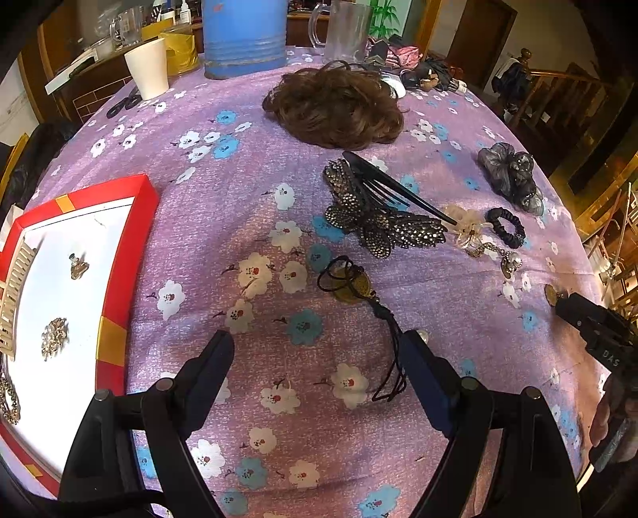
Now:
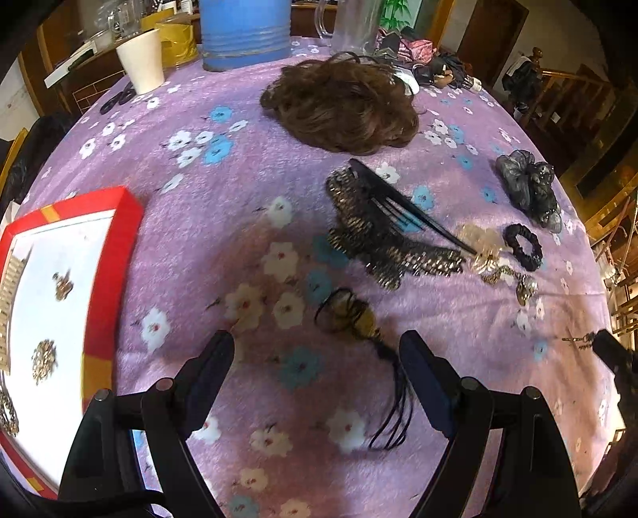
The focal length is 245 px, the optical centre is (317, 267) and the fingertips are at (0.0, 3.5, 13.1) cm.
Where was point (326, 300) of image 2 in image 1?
[326, 267]
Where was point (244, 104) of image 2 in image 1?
[247, 109]
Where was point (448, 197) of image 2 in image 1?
[432, 184]
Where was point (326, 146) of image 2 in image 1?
[321, 143]
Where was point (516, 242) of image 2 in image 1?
[498, 222]
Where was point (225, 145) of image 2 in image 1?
[232, 143]
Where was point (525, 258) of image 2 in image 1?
[507, 236]
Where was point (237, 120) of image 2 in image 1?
[241, 122]
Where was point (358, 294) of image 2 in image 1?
[354, 262]
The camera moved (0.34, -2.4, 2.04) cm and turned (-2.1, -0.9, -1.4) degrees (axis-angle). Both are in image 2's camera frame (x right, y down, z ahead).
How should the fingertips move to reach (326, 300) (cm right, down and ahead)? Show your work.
Match in image 1: (326, 267)
Lens distortion: small
With the camera's turn undone = (326, 267) rotated by (2.1, 0.9, 1.4) degrees = (330, 258)
Parallax in y = 258 - 300 = -42 px
Pixels from centre = 258 - 267 = -9 px
Depth = (focal length × move down - pixels from centre × move ahead) / parallax = (245 × (-2.4) - (-9) × 2.04) / (-42) = (-588 - (-18.36)) / (-42) = -569.64 / (-42) = 13.6 cm
Right of the camera = (x - centre x) × depth / focal length = (326 - 317) × 13.6 / 245 = 0.5 cm
Down from the camera = (y - centre y) × depth / focal length = (300 - 267) × 13.6 / 245 = 1.8 cm
Offset = (right, down, depth) - fingertips = (0.5, 1.8, 13.6) - (0.0, 3.5, 13.1) = (0.5, -1.7, 0.5) cm
If I closed now, would that point be between the fingertips? maybe
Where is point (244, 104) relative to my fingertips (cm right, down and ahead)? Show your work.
Match in image 1: (247, 109)
Lens distortion: large, but it has little effect on this depth
With the camera's turn undone = (247, 109) rotated by (2.1, 0.9, 1.4) degrees = (254, 95)
Parallax in x = 254 - 244 = 10 px
Pixels from centre = 254 - 317 = -63 px
Depth = (focal length × move right - pixels from centre × move ahead) / parallax = (245 × 0.34 - (-63) × 2.04) / 10 = (83.3 - (-128.52)) / 10 = 211.82 / 10 = 21.2 cm
Right of the camera ≈ -7.9 cm
Down from the camera ≈ -17.4 cm
Offset = (right, down, depth) - fingertips = (-7.9, -17.4, 21.2) - (0.0, 3.5, 13.1) = (-7.9, -20.9, 8.1) cm
If I closed now, would that point be between the fingertips? no
